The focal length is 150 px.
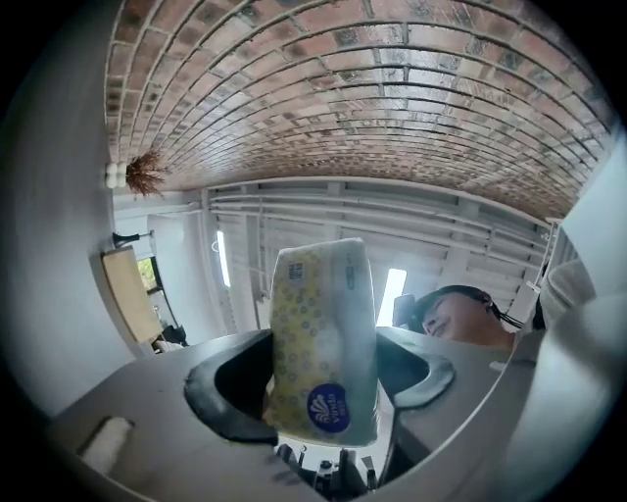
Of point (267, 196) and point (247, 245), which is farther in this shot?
point (247, 245)

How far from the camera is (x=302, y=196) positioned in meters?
1.72

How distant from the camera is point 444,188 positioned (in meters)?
0.98

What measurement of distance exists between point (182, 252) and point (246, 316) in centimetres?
221.7

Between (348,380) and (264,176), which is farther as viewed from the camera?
(264,176)

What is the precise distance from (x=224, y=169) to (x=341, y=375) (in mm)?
1651

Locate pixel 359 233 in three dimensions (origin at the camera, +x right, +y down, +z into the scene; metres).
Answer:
(0.588, -0.248, 1.952)

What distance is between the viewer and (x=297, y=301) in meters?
0.10

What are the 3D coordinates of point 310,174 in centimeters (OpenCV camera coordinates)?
(-5.7, -78.9, 138.9)

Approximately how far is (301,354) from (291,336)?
1.4cm

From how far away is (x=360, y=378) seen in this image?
3.00 inches

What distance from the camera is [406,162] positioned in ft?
2.34

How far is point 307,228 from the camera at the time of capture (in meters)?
2.28

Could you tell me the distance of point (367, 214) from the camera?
146.4 centimetres

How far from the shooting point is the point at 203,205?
2651 millimetres

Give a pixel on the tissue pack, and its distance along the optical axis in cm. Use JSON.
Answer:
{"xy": [322, 337], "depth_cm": 8.9}

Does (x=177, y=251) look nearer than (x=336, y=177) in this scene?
No

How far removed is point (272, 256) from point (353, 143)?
233.7cm
